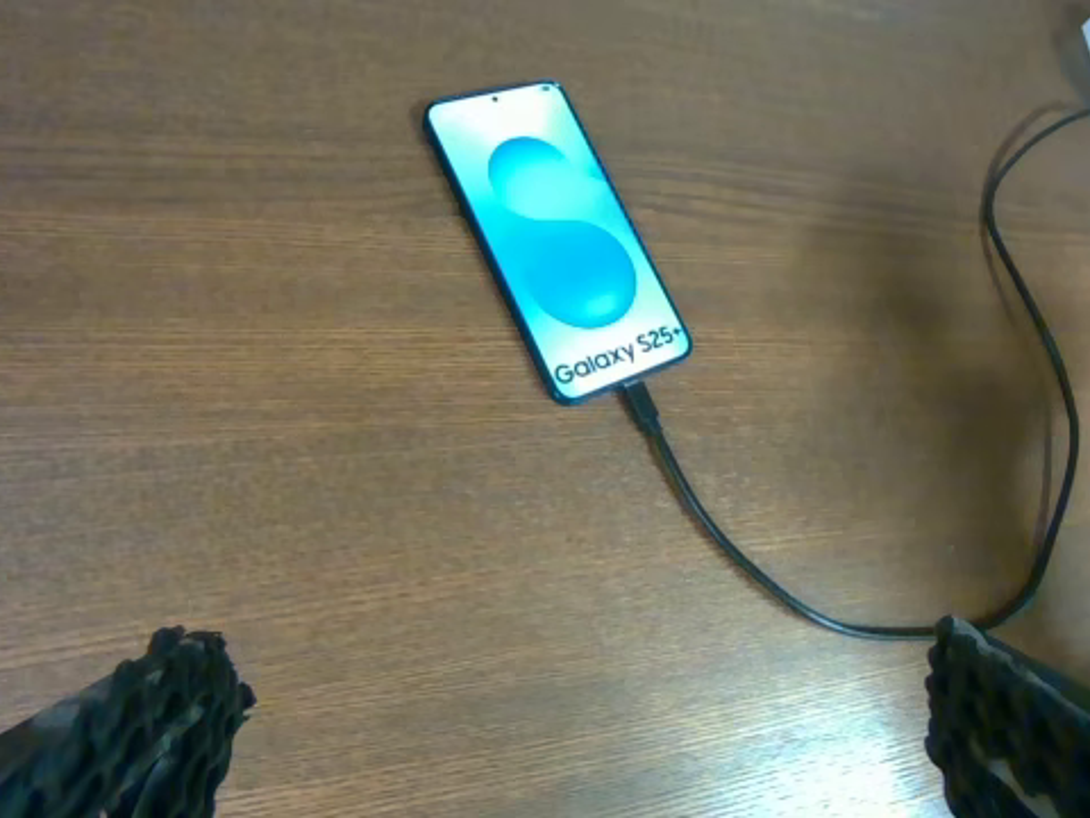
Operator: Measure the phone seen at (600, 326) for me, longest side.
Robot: Approx. 15.6 centimeters
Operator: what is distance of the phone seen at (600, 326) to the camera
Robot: Approx. 33.4 centimeters
